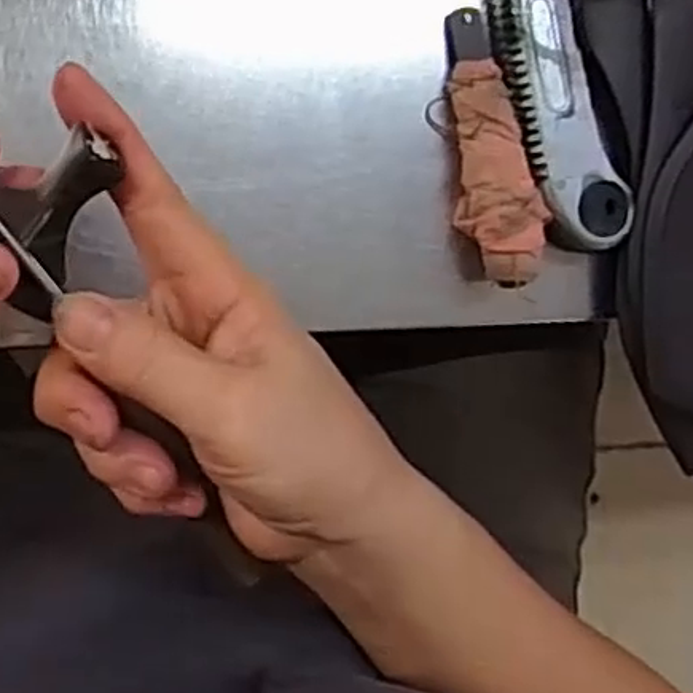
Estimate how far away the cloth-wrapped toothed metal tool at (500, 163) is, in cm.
38.9
